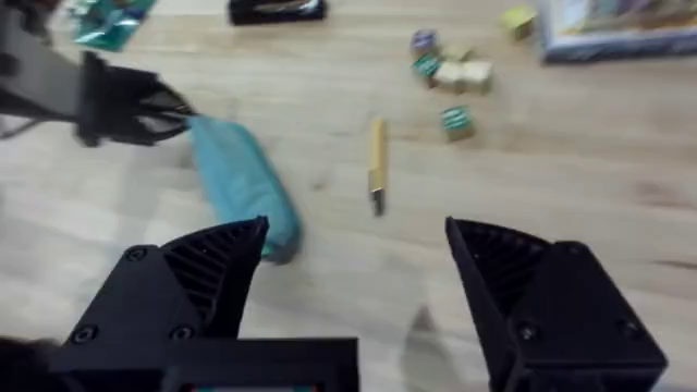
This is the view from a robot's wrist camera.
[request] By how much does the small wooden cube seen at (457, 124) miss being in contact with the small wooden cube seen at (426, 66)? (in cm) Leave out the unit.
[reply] 6
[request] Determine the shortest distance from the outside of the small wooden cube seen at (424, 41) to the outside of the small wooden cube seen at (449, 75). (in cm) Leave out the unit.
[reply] 3
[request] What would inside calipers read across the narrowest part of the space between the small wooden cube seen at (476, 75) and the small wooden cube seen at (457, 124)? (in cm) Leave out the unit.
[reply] 4
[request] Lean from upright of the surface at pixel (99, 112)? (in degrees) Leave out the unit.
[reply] 3
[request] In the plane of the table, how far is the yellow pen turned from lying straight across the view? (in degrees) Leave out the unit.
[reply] 87
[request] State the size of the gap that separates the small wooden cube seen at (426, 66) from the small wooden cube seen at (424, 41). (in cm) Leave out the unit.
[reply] 1
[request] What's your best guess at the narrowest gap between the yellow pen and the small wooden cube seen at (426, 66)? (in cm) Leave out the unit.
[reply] 7
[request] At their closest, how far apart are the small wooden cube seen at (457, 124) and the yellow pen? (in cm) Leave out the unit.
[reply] 8
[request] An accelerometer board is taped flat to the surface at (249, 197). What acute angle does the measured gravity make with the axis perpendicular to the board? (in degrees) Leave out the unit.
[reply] 56
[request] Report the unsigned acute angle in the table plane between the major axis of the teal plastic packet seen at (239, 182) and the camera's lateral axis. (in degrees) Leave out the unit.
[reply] 59
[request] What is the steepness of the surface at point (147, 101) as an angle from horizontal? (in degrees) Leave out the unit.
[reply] 74
